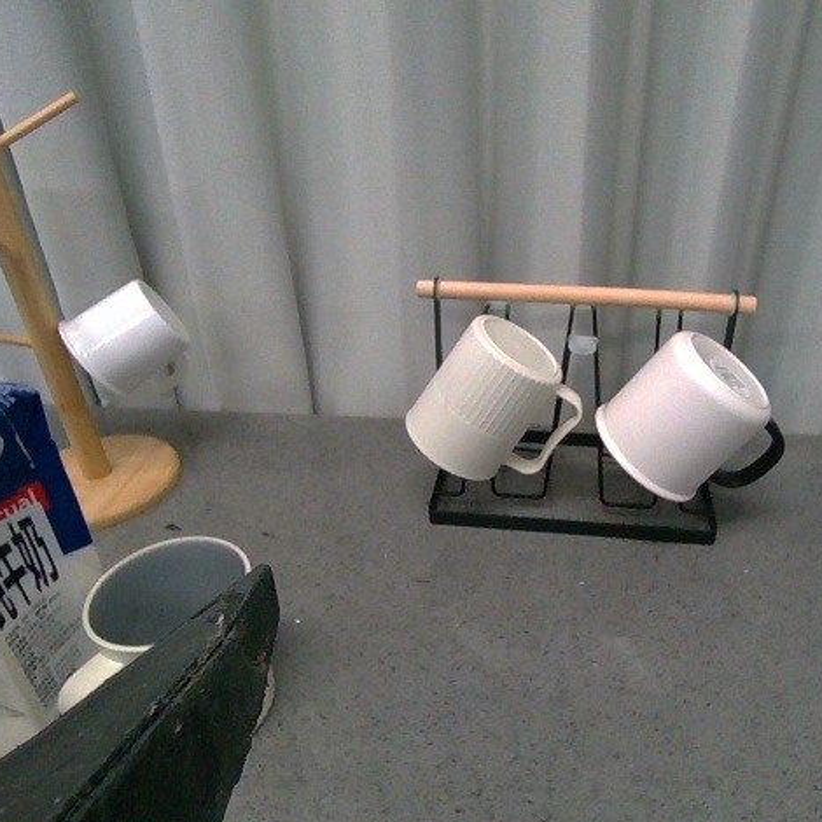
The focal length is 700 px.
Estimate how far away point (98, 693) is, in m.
0.072
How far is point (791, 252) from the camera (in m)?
0.632
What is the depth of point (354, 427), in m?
0.692
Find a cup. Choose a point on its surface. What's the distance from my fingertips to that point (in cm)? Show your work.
Where the fingertips would meet: at (547, 584), depth ~ 10.0 cm
Cup: at (497, 385), depth ~ 46.9 cm
Forward = object depth - fingertip depth = 46.9 - 10.0 = 36.9 cm
Right of the fingertips ~ -0.5 cm
Down from the fingertips ~ -5.1 cm
Distance = sqrt(forward**2 + right**2 + down**2) = sqrt(36.9**2 + (-0.5)**2 + (-5.1)**2) = 37.3 cm
